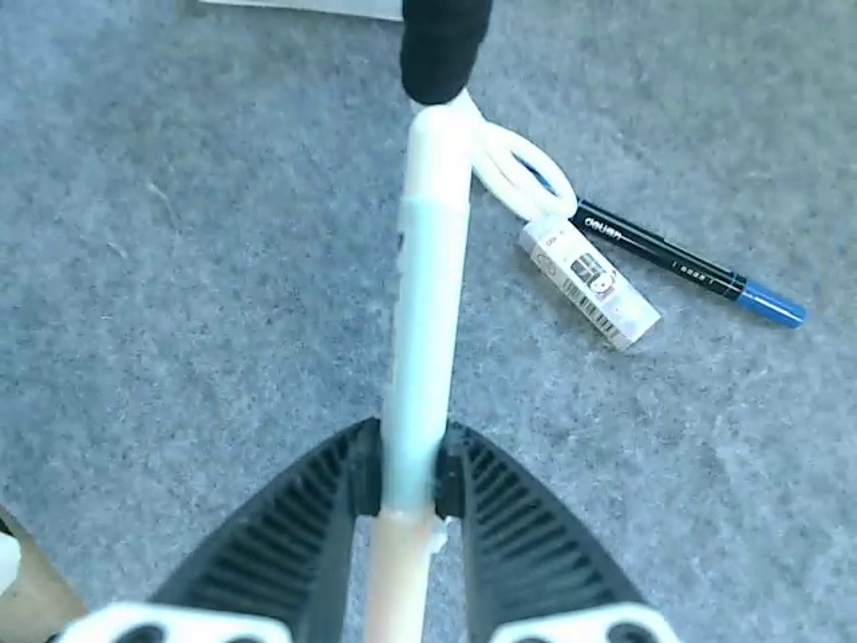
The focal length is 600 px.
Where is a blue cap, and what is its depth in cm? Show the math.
Position in the image: (757, 298)
Edges: (743, 291), (802, 321)
Span in pixels = √((802 − 743)² + (321 − 291)²) = 66 px
Physical span ≈ 2.5 cm
Depth = focal length × physical span ÷ span in pixels = 600 × 2.5 ÷ 66 = 22.7 cm
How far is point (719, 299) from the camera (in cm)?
24.2
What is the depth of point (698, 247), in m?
0.247
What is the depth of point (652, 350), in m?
0.238
